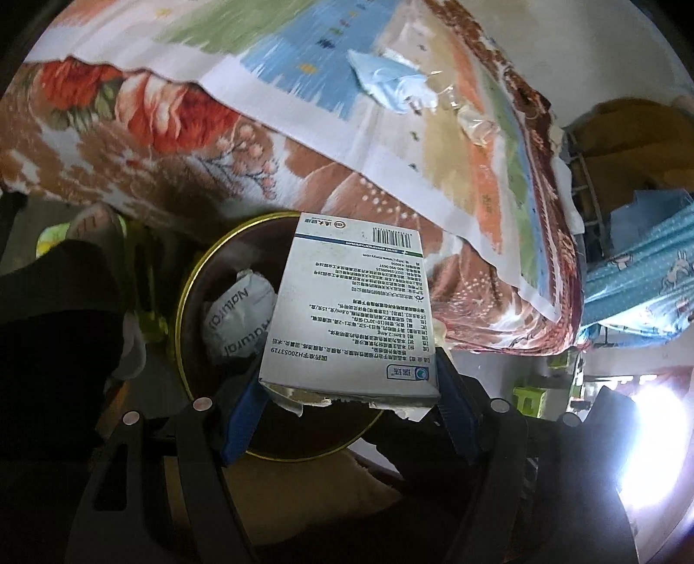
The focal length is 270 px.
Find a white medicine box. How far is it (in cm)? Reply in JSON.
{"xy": [351, 303], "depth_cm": 11.4}
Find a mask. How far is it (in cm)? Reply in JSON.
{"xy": [390, 85], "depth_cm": 23.1}
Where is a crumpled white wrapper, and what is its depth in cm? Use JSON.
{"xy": [236, 316], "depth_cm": 37.1}
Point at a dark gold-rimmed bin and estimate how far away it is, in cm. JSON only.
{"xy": [184, 303], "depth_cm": 17.5}
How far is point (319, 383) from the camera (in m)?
0.091
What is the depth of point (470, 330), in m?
0.497
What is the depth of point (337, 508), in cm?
24.3
